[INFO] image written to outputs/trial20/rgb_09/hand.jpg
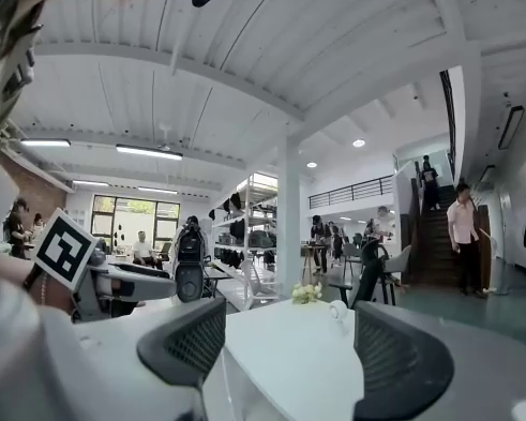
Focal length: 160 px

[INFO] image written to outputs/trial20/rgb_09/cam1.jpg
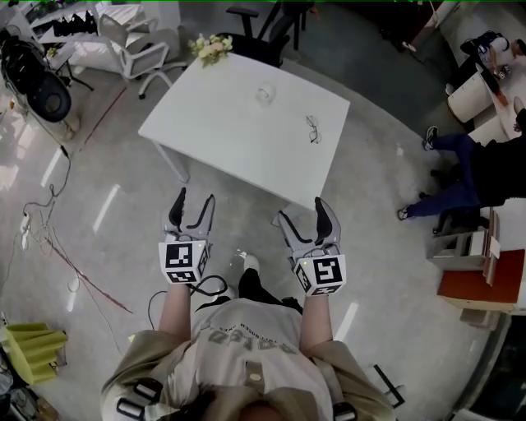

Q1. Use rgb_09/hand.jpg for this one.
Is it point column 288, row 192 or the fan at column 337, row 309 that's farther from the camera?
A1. Point column 288, row 192

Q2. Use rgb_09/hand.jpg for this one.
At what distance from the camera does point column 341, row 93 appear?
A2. ~1.51 m

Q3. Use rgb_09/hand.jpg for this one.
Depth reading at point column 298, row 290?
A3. ~0.89 m

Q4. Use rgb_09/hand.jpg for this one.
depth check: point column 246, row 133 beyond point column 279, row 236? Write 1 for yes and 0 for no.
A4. 1

